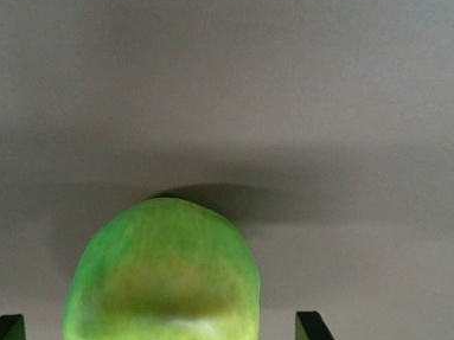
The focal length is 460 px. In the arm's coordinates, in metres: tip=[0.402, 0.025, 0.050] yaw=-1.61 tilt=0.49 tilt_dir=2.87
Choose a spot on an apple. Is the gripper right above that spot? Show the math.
Apple: at (161, 306)
Where the gripper would land: (160, 321)
Error right in the picture ≈ 0.001 m
Error up in the picture ≈ 0.013 m
Picture right, in the arm's axes = (cos(yaw), sin(yaw)) = (cos(-1.61), sin(-1.61)) = (-0.039, -0.999)
Picture up, in the arm's axes = (-sin(yaw), cos(yaw)) = (0.999, -0.039)
Move = error right × picture right + error up × picture up = 0.001 × (-0.039, -0.999) + 0.013 × (0.999, -0.039) = (0.013, -0.002) m
Goal = tip + move = (0.402, 0.025) + (0.013, -0.002) = (0.415, 0.023) m
Distance to move = √(0.013² + (-0.002)²) = 0.013 m
Lined up (within 0.02 m)? 0.013 < 0.02, so yes
